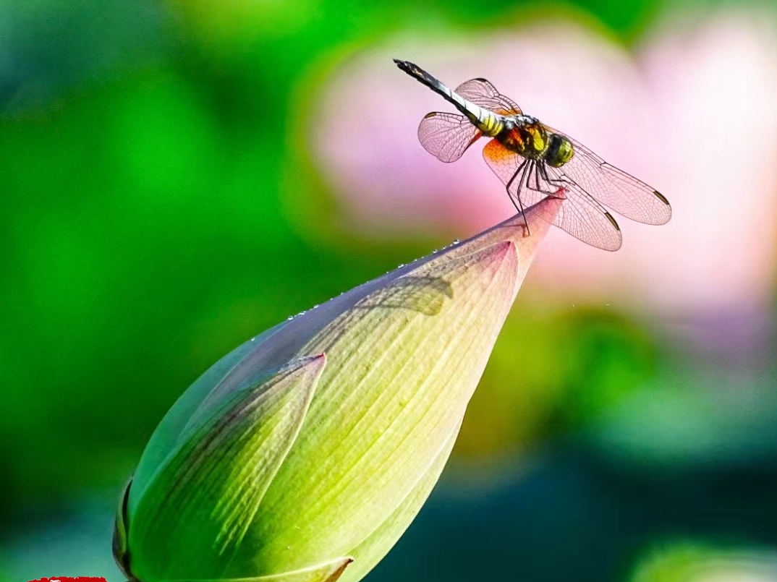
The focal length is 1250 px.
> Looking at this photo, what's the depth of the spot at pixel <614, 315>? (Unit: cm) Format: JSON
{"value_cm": 22.5}
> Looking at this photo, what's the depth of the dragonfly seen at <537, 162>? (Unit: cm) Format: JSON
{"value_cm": 20.1}
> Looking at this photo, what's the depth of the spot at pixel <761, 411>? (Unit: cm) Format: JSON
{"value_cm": 22.8}
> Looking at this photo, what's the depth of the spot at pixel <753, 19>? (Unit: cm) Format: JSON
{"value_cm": 22.5}
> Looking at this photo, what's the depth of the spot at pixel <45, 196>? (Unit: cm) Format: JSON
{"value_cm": 20.9}
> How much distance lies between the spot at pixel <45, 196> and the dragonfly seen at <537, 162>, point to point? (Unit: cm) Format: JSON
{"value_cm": 8.2}
